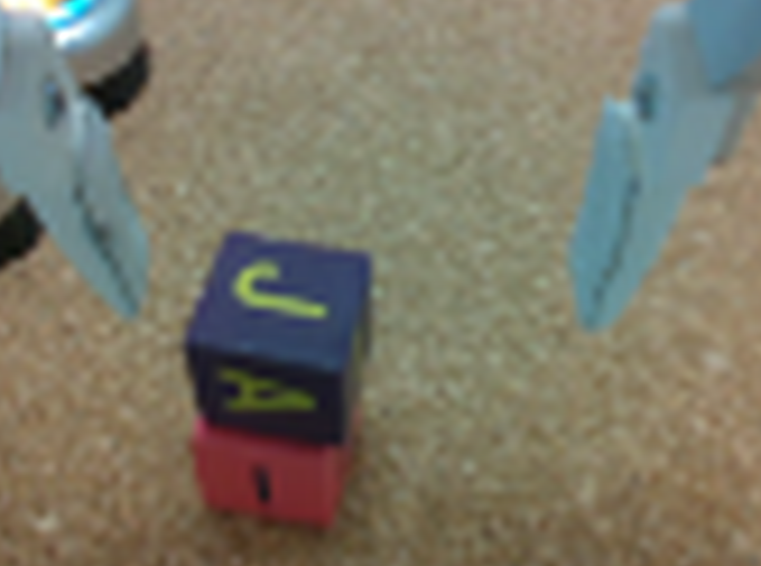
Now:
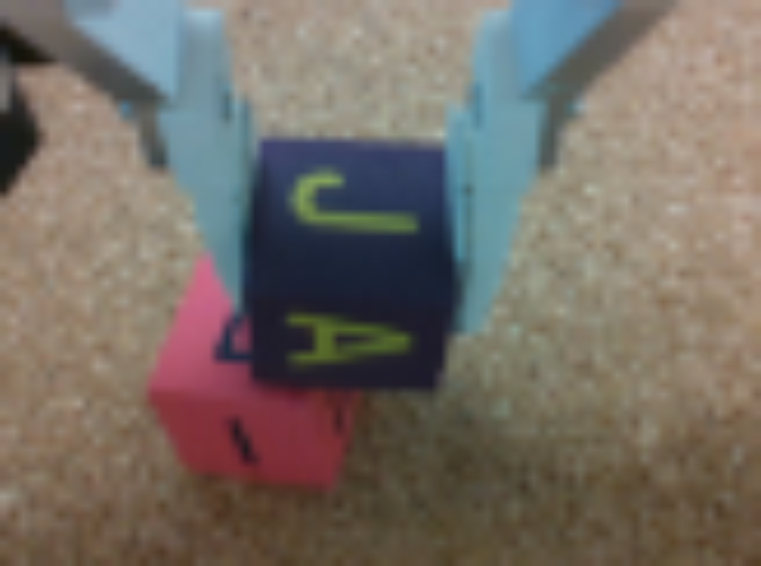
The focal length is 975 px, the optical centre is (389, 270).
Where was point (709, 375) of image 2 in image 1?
[635, 445]
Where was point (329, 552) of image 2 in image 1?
out of view
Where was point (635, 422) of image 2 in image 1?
[577, 480]
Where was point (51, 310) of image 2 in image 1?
[79, 361]
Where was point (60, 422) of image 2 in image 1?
[92, 460]
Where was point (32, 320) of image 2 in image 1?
[62, 368]
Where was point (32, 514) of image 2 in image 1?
[71, 539]
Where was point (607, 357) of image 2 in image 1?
[556, 426]
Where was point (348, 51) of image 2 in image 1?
[336, 144]
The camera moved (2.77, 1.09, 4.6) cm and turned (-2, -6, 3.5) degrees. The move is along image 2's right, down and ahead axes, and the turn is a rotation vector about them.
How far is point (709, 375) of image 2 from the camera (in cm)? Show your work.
Match in image 1: (635, 445)
Lens distortion: small
Without the rotation = (635, 445) rotated by (2, 6, -3.5) degrees = (755, 396)
Parallax in x = 755 - 709 = 46 px
Pixels from centre = 755 - 389 = 366 px
Depth = (focal length * move right - pixels from centre * move ahead) / parallax = (975 * 2.77 - 366 * 4.6) / 46 = (2700.75 - 1683.6) / 46 = 1017.15 / 46 = 22.1 cm
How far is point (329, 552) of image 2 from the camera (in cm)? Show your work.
Match in image 1: out of view, so can't triangulate
Depth by eye ≈ 20.1 cm
